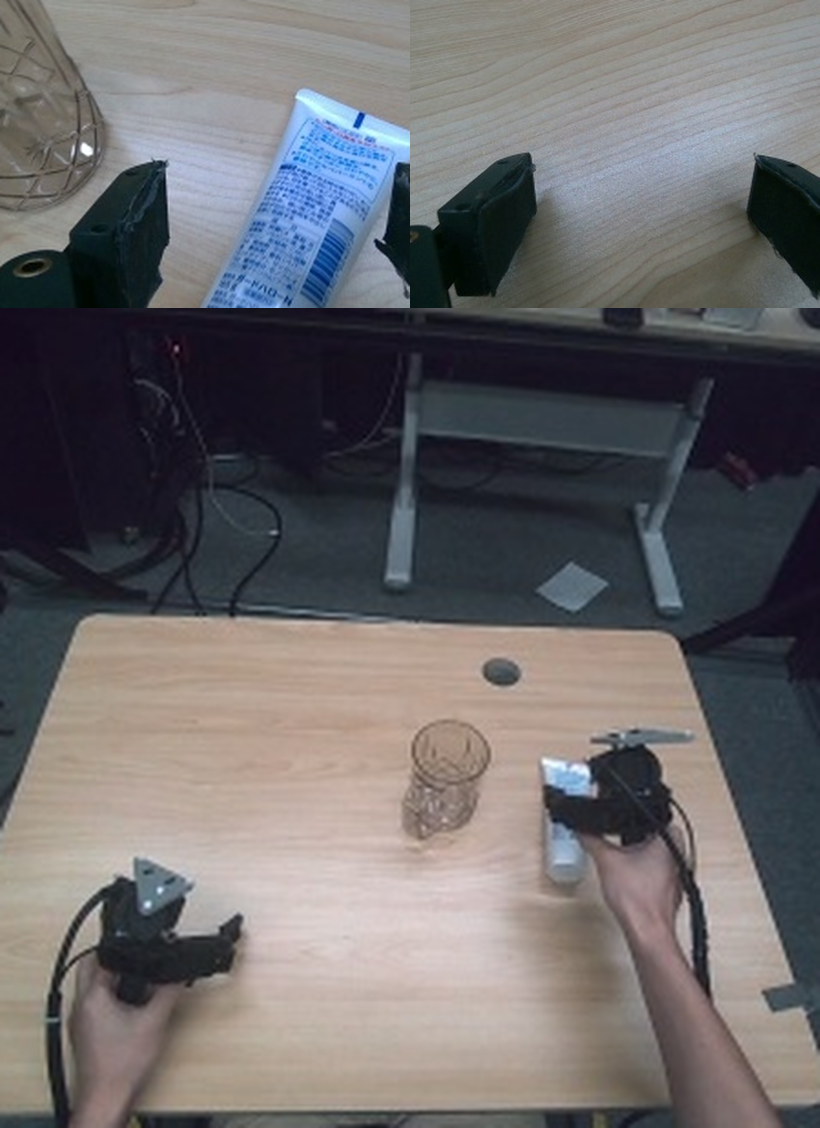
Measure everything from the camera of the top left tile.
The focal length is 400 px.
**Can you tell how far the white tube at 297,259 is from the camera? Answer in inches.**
5.1in

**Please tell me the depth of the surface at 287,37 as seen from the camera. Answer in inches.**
8.7in

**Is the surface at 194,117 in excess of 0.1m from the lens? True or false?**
true

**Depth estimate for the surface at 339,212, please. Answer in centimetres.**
14.1cm

